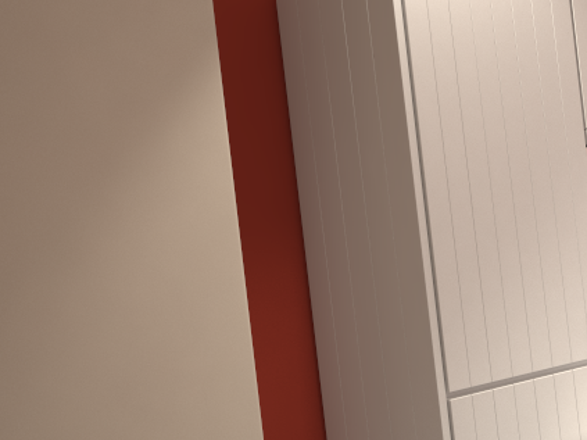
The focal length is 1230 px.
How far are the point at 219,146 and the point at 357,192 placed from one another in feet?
1.59

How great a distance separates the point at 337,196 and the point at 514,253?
60 cm

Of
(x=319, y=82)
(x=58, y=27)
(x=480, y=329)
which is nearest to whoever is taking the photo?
(x=58, y=27)

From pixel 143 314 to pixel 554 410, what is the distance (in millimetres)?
1265

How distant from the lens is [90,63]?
3.36m

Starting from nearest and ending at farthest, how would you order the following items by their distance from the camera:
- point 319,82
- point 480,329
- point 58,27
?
point 58,27
point 480,329
point 319,82

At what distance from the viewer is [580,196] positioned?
375 centimetres

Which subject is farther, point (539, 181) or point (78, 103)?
point (539, 181)

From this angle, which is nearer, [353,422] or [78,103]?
[78,103]

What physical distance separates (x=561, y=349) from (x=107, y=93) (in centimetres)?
154

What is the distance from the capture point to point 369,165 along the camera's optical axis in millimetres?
3678

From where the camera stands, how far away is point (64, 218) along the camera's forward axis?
3.32 metres

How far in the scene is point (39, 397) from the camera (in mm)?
3280

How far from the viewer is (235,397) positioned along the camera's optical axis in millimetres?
3537

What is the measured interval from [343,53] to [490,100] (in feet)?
1.56

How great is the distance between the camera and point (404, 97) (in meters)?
3.47

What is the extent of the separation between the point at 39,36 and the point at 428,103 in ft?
3.56

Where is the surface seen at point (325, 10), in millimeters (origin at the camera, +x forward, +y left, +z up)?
(3798, -99, 650)

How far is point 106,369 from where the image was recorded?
336 cm

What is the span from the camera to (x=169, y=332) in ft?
11.3

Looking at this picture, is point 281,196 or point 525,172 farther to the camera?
point 281,196

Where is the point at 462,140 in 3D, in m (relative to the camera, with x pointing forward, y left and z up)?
(3.55, -0.49, 0.23)

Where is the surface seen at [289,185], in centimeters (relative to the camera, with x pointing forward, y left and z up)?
(412, 1, 12)
